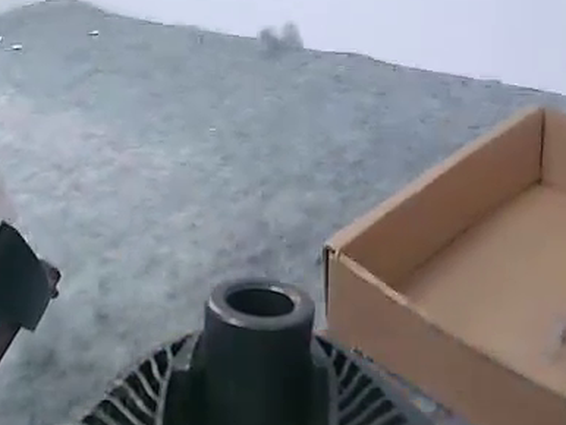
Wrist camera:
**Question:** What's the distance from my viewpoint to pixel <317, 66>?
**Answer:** Pixel <317, 66> lies at roughly 49.4 centimeters from the camera.

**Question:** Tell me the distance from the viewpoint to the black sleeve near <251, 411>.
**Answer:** The distance from the camera to the black sleeve near <251, 411> is 10.8 centimeters.

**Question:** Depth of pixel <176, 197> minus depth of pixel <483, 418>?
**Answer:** With pixel <483, 418> set to zero depth, pixel <176, 197> sits at 13.9 centimeters.

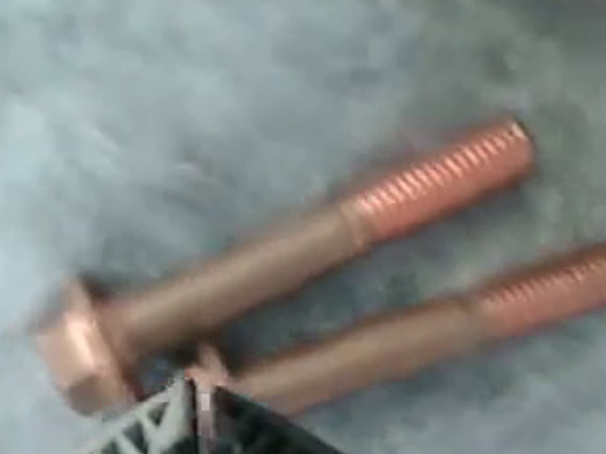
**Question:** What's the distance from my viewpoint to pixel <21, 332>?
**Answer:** Pixel <21, 332> lies at roughly 13.5 centimeters from the camera.

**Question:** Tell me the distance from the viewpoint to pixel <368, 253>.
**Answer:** The distance from the camera to pixel <368, 253> is 13.7 centimeters.

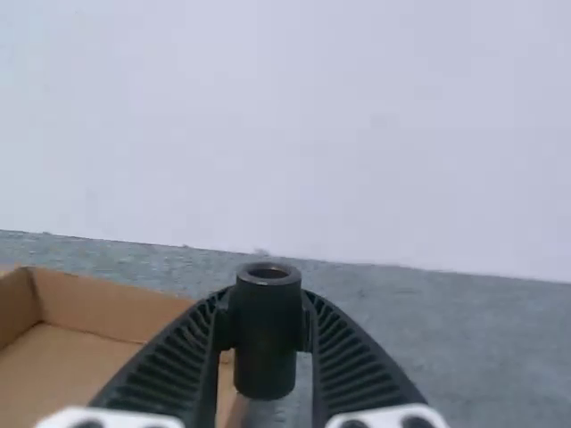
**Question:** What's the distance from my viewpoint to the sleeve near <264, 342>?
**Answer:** The sleeve near <264, 342> lies at roughly 11.1 centimeters from the camera.

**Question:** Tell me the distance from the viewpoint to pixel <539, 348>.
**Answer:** The distance from the camera to pixel <539, 348> is 28.6 centimeters.

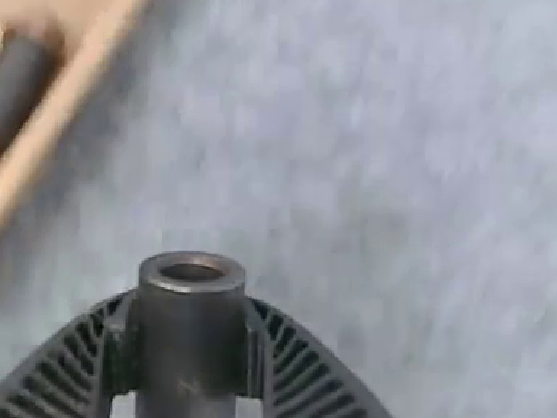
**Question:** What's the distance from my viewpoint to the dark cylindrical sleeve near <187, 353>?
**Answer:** The dark cylindrical sleeve near <187, 353> lies at roughly 10.8 centimeters from the camera.

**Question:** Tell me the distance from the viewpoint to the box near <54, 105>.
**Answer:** The distance from the camera to the box near <54, 105> is 17.6 centimeters.

